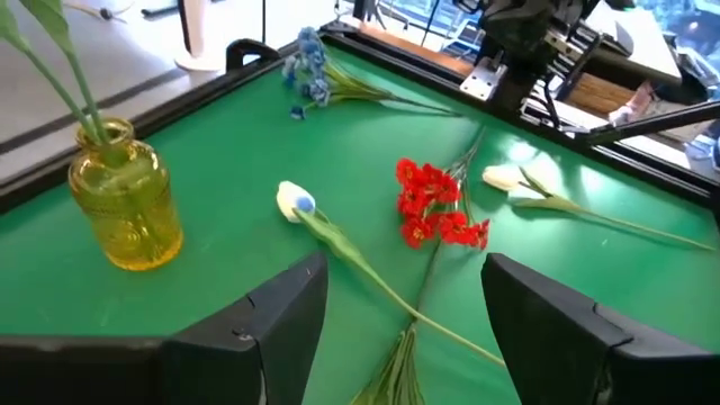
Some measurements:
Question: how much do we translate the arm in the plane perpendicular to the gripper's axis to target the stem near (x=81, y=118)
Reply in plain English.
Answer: Slide 7.9 in to the left and 1.1 in up.

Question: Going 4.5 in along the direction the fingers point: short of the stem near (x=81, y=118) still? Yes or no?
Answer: yes

